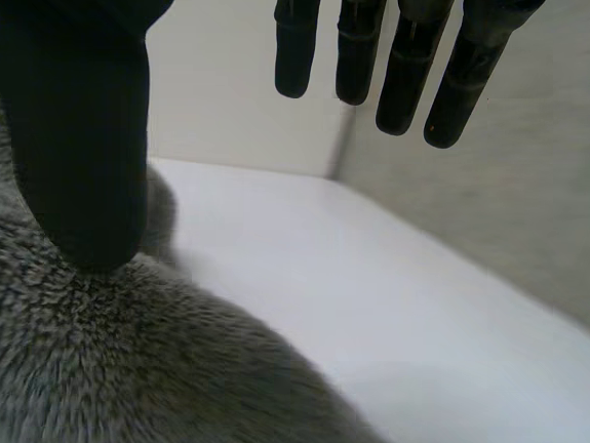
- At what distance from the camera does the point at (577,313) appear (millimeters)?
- It's about 510 millimeters away.
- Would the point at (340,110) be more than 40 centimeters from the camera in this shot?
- Yes.
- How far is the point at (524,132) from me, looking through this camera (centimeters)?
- 57.3 centimeters.
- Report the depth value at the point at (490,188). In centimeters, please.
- Depth: 61.4 centimeters.
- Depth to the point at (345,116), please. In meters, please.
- I'd say 0.901 meters.
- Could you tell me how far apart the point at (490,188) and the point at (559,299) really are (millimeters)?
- Straight line: 181 millimeters.
